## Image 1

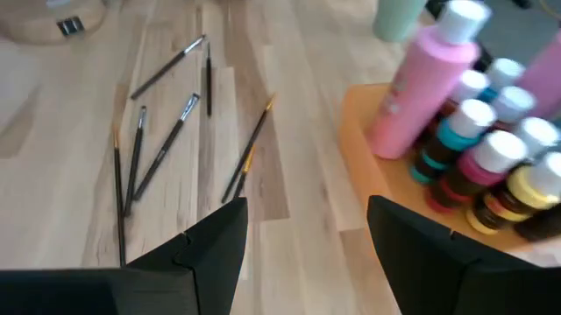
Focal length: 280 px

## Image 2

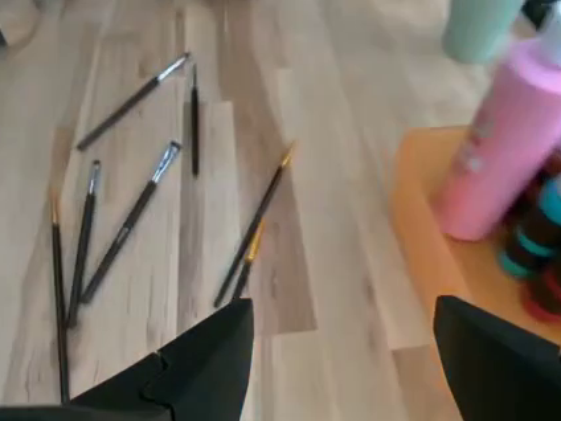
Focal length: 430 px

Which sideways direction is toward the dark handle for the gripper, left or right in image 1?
Left.
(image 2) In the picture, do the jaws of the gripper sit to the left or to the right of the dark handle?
Right.
